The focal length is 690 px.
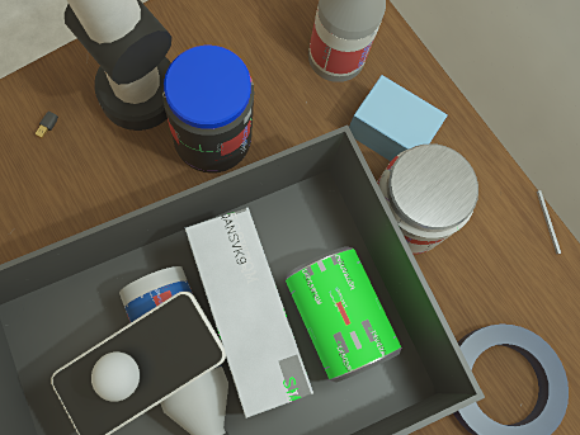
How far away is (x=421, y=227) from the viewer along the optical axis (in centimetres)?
62.8

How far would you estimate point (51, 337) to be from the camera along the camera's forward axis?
681mm

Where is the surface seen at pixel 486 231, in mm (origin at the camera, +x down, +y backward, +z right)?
(14, -744, 208)

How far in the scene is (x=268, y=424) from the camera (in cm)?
67.8

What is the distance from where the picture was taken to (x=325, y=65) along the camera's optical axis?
74.2 centimetres

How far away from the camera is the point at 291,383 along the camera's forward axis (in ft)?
1.970

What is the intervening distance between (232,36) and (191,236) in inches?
10.79

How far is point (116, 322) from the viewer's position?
689 millimetres

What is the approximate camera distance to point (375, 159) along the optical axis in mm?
754

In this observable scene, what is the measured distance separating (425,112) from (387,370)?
26.4 centimetres

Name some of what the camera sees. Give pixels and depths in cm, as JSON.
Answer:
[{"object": "box", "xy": [248, 312], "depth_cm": 61.2}, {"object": "block", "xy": [395, 119], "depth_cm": 70.8}]

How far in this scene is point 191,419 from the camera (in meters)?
0.622

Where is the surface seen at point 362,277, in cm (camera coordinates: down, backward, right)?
(5.6, -65.6, 6.8)
